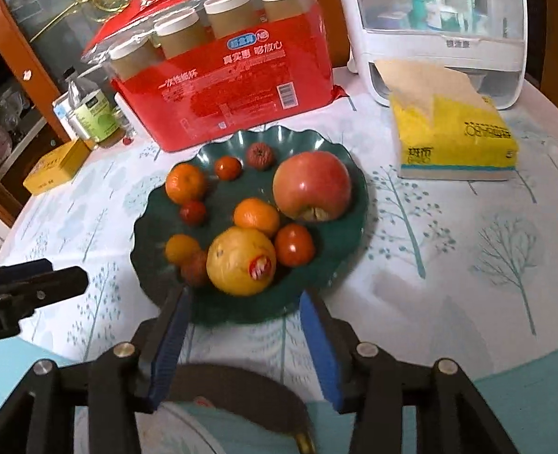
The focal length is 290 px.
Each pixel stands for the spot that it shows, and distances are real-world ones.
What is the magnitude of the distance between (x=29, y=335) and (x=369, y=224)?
0.446 m

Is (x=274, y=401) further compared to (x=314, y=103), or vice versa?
(x=314, y=103)

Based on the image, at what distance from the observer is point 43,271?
0.174 m

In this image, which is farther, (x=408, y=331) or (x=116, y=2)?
(x=116, y=2)

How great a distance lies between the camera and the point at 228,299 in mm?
227

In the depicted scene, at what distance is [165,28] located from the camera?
0.253 m

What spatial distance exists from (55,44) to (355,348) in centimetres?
76.1

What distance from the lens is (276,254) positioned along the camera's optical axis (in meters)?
0.229

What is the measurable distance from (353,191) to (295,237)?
7.2cm

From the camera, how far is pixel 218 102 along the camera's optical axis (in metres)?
0.344

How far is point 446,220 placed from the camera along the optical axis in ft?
0.756

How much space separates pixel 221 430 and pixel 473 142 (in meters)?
0.322

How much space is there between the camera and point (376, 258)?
229mm

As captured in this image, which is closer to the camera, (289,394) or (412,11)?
(289,394)

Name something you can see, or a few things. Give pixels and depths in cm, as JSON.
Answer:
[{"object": "big yellow citrus", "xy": [242, 260], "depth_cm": 19.8}, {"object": "apple", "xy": [312, 185], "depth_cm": 21.7}, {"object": "mandarin", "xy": [256, 218], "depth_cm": 23.1}]

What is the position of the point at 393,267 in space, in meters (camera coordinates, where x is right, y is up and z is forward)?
(0.095, -0.033, 0.220)

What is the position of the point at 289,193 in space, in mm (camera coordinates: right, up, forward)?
(9, 27, 227)

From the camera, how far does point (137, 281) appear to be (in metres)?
0.274
